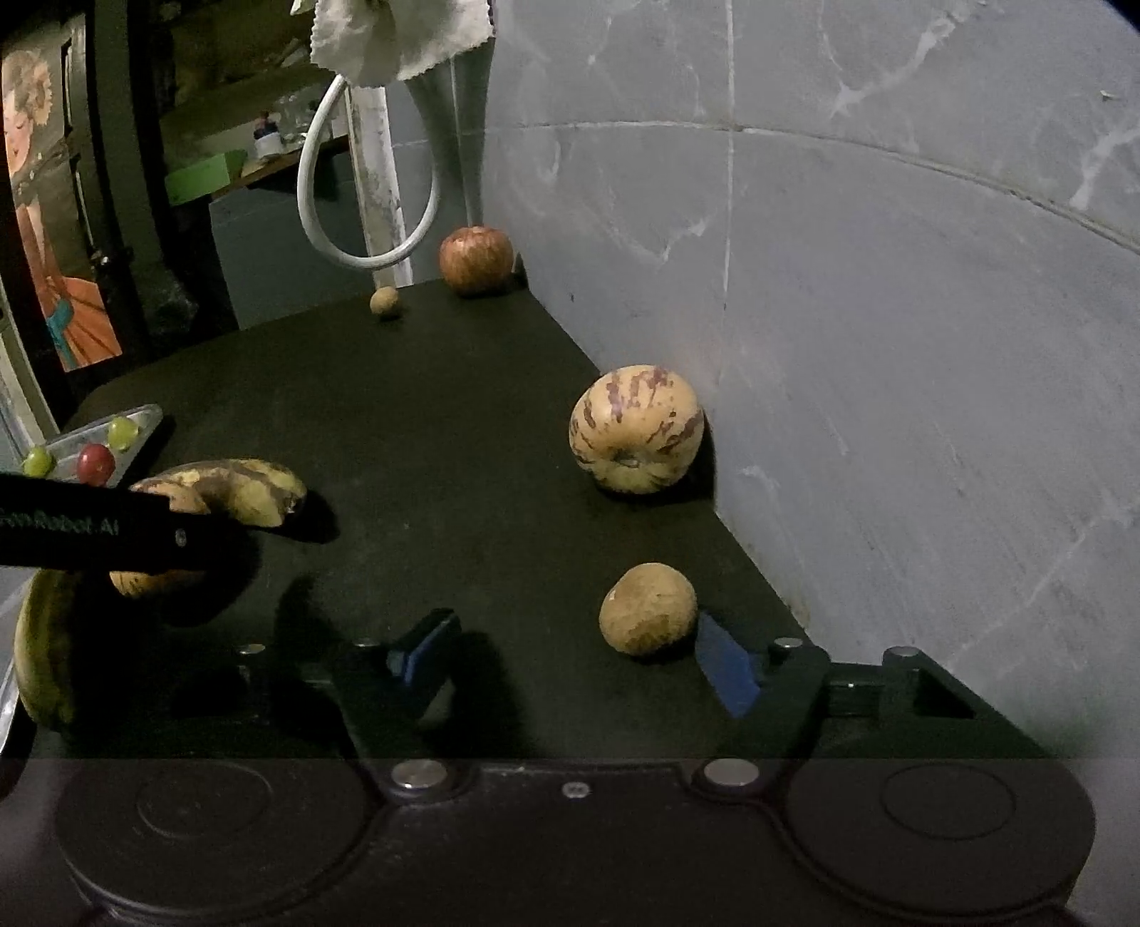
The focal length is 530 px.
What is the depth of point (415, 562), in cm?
20.1
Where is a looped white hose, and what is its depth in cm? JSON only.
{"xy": [311, 223], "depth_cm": 51.3}
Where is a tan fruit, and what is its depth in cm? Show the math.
Pixel: (639, 423)
Endpoints: (595, 478), (682, 378)
Size in pixels = sqrt((682 - 595)^2 + (478 - 378)^2) = 133 px
Real size ≈ 5.2 cm
Depth = focal length * real size / size in pixels = 530 * 5.2 / 133 = 20.7 cm
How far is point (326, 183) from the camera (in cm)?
89.1
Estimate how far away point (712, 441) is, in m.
0.21
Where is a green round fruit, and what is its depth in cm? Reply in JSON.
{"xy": [120, 433], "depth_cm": 28.2}
